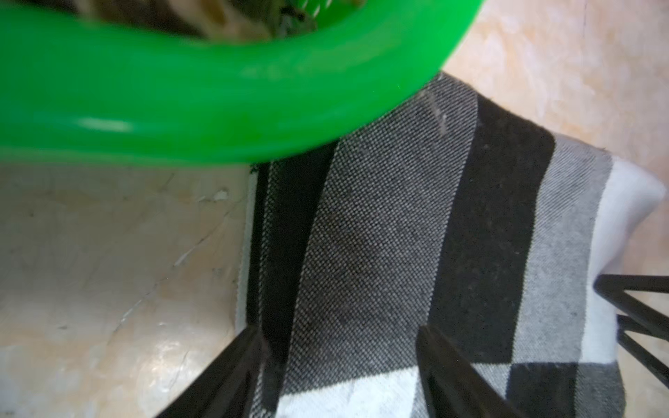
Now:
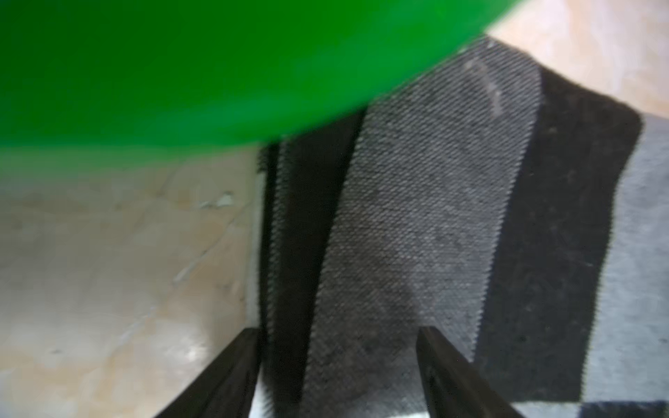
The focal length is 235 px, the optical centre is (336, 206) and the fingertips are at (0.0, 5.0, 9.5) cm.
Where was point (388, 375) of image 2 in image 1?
[358, 342]
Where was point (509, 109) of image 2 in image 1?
[453, 128]
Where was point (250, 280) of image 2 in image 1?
[242, 265]
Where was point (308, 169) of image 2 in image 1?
[294, 171]
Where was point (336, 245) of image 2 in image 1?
[317, 233]
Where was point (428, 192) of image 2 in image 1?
[391, 192]
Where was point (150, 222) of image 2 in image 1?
[153, 213]
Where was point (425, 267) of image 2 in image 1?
[389, 253]
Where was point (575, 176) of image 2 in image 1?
[505, 183]
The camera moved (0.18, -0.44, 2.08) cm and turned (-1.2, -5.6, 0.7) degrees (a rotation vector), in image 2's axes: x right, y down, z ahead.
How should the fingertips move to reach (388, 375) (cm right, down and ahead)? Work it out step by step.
Match in image 1: (358, 342)
Lens distortion: small
Without the rotation = (358, 342) rotated by (1.2, 5.6, -0.7) degrees = (383, 337)
Parallax in y = 337 - 375 = -38 px
Pixels from centre = 337 - 206 = 131 px
Depth = (focal length * move down - pixels from centre * move ahead) / parallax = (235 * (-0.44) - 131 * 2.08) / (-38) = (-103.4 - 272.48) / (-38) = -375.88 / (-38) = 9.9 cm
Right of the camera: about 2.2 cm
Down from the camera: about 6.7 cm
From the fingertips = (right, down, depth) - fingertips = (2.2, 6.7, 9.9) - (0.0, 5.0, 9.5) = (2.2, 1.7, 0.4) cm
Between the fingers? maybe
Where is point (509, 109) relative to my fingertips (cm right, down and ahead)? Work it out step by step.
Match in image 1: (453, 128)
Lens distortion: small
Without the rotation = (453, 128) rotated by (1.2, 5.6, -0.7) degrees = (483, 116)
Parallax in x = 483 - 509 = -26 px
Pixels from centre = 483 - 336 = 147 px
Depth = (focal length * move right - pixels from centre * move ahead) / parallax = (235 * 0.18 - 147 * 2.08) / (-26) = (42.3 - 305.76) / (-26) = -263.46 / (-26) = 10.1 cm
Right of the camera: about 7.4 cm
Down from the camera: about -4.0 cm
From the fingertips = (right, down, depth) - fingertips = (7.4, -4.0, 10.1) - (0.0, 5.0, 9.5) = (7.4, -9.0, 0.6) cm
Between the fingers? no
